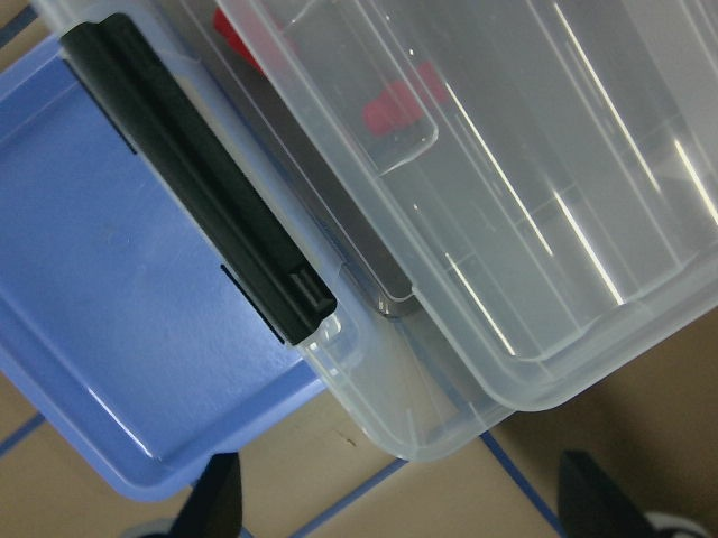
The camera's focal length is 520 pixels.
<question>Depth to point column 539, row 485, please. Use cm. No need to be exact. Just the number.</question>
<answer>50</answer>
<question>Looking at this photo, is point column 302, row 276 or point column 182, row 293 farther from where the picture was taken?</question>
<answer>point column 182, row 293</answer>
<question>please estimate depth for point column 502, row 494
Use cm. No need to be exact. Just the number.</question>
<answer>50</answer>
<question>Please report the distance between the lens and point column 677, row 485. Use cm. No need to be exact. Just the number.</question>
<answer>50</answer>
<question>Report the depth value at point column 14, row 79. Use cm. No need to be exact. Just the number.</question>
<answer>37</answer>
